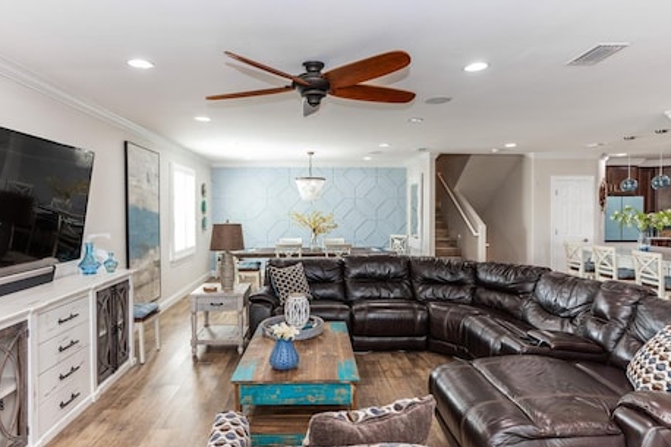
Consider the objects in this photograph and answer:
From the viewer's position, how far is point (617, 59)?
10.2 ft

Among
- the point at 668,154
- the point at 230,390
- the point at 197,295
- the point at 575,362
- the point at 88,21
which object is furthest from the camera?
the point at 668,154

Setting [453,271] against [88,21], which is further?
[453,271]

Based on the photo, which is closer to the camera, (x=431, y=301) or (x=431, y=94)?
(x=431, y=94)

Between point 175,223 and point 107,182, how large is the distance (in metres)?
2.58

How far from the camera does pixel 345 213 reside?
32.0 feet

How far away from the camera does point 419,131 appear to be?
5.90m

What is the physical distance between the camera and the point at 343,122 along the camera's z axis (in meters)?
5.26

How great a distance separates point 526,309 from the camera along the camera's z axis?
4.23 m

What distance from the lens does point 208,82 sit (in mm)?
3513

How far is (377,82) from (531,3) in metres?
1.45

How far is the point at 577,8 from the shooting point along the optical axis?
2.28 m

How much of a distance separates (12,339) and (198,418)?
1360 millimetres

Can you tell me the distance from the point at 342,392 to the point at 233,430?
124 centimetres

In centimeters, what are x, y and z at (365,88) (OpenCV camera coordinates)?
(19, -87, 279)

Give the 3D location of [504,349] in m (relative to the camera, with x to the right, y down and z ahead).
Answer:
(1.35, 1.01, 3.50)

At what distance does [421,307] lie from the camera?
15.6 feet

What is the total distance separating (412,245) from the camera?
29.6ft

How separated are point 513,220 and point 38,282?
28.1 feet

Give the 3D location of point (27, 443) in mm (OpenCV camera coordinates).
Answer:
(-1895, 1348, 2592)

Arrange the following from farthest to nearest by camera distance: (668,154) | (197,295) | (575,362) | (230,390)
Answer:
(668,154)
(197,295)
(230,390)
(575,362)

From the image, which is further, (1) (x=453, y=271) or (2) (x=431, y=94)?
(1) (x=453, y=271)

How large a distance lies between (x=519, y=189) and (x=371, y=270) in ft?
16.9
